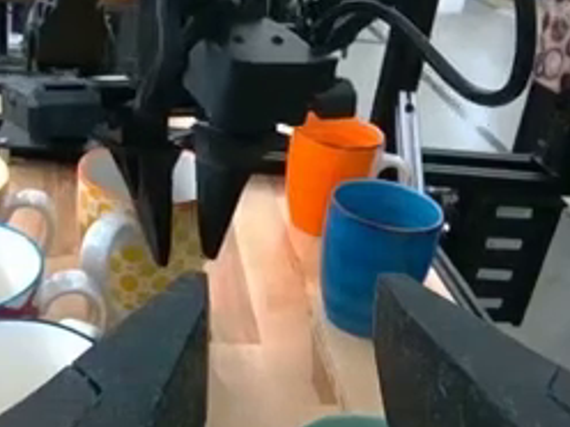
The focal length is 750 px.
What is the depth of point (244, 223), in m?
0.732
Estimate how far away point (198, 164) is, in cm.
40.2
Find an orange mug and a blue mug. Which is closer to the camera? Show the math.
Orange mug: at (334, 157), depth ≈ 67.0 cm
Blue mug: at (364, 242), depth ≈ 54.4 cm
Compare the depths: 54.4 < 67.0
Closer to the camera: blue mug
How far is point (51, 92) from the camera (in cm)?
33.8
